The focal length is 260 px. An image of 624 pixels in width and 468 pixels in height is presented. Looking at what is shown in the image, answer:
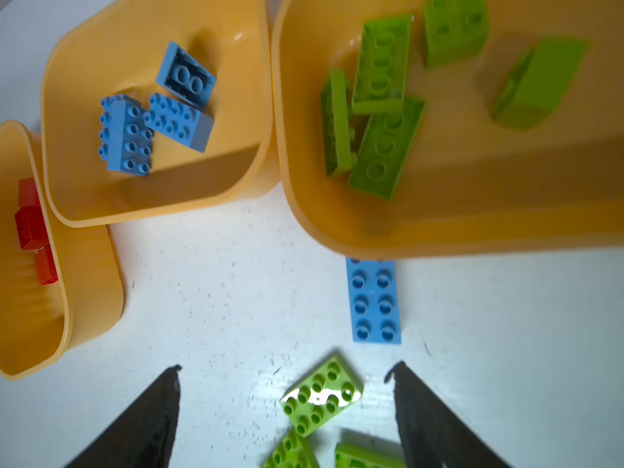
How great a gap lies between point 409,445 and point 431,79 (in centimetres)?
19.6

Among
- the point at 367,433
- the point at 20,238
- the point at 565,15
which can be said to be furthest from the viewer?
the point at 20,238

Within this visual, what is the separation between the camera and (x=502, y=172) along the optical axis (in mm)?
176

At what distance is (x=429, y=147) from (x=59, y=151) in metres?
0.33

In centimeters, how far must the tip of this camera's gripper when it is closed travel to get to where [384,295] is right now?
10.5

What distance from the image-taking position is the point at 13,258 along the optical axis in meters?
0.30

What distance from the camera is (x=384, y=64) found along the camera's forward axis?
18.0cm

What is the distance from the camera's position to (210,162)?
24.3cm

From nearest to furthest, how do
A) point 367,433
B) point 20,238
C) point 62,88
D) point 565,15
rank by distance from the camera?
point 565,15
point 367,433
point 62,88
point 20,238

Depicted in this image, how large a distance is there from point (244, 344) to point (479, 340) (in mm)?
181

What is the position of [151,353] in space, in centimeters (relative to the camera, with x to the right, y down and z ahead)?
(-17.6, 12.3, 27.5)

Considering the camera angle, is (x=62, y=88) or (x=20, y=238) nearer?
(x=62, y=88)

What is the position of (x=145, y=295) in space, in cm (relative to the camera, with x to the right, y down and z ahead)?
(-18.5, 6.4, 27.6)

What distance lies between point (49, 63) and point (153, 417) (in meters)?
0.32

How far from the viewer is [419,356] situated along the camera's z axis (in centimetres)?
19.5

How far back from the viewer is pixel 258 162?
0.16 m

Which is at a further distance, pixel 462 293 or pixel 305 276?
pixel 305 276

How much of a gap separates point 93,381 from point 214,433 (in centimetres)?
18.7

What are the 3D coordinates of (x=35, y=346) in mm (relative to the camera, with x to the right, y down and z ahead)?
(-335, 128, 290)

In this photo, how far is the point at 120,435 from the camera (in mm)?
61

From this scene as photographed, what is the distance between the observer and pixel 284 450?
0.707 feet

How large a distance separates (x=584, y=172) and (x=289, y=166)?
168mm

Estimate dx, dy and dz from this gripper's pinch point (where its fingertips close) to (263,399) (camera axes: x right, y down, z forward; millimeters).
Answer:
(-34, 89, 138)

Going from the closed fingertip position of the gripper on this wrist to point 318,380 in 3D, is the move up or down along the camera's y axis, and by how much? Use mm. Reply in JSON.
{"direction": "down", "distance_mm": 56}

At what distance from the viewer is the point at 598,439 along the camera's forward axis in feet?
0.55

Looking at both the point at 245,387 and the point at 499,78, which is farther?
the point at 245,387

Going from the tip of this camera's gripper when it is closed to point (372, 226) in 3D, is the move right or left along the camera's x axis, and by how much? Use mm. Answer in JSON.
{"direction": "right", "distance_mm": 53}
